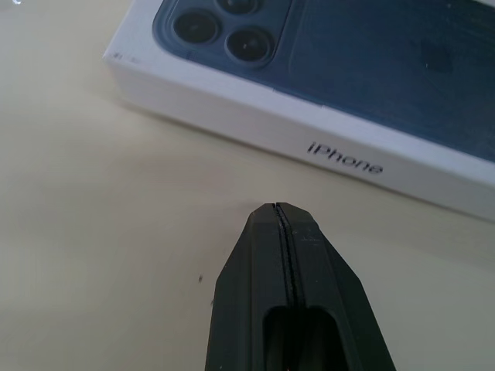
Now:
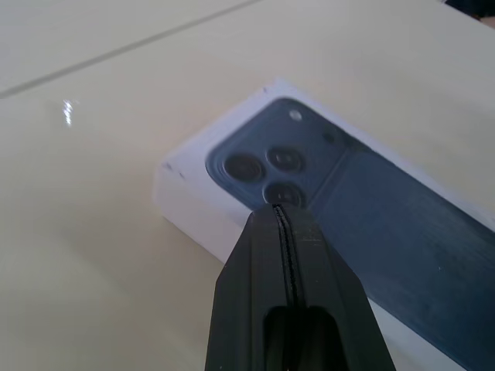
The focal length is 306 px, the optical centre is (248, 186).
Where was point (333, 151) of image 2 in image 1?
out of view
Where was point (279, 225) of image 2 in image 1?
on the gripper
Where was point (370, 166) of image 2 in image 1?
out of view
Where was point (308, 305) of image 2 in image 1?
on the gripper
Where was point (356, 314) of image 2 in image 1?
on the gripper
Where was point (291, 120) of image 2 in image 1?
out of view
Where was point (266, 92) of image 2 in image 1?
out of view
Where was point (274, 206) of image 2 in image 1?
on the gripper
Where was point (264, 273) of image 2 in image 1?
on the gripper
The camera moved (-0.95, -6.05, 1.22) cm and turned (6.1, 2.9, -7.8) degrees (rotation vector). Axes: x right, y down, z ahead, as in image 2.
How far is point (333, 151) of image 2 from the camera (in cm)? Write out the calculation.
In image 1: out of view, so can't triangulate
Estimated depth ≈ 13.9 cm
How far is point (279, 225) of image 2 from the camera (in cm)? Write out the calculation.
In image 1: it moves with the camera, so can't triangulate
Estimated depth ≈ 7.7 cm
